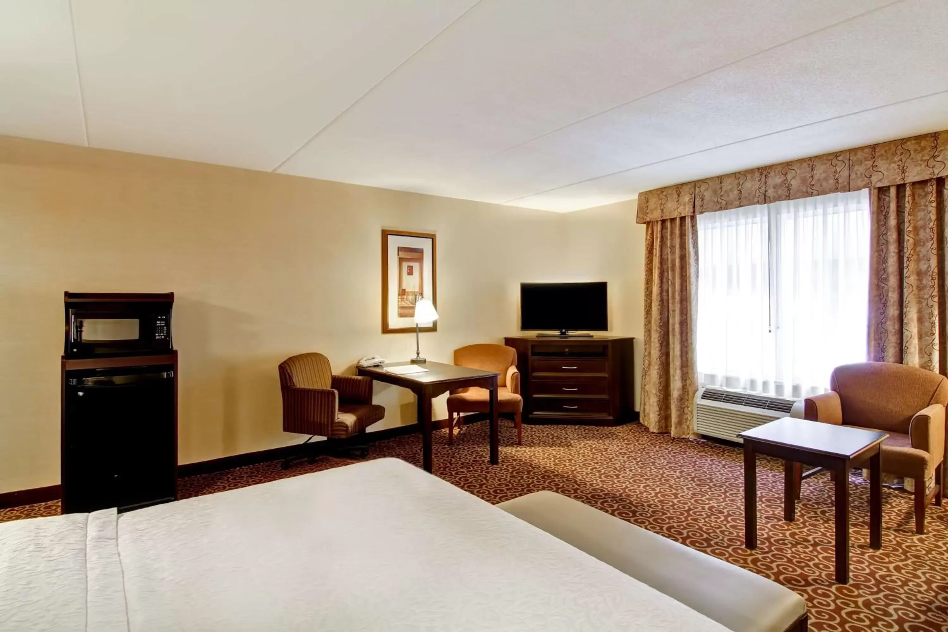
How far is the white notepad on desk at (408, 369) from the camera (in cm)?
439.5
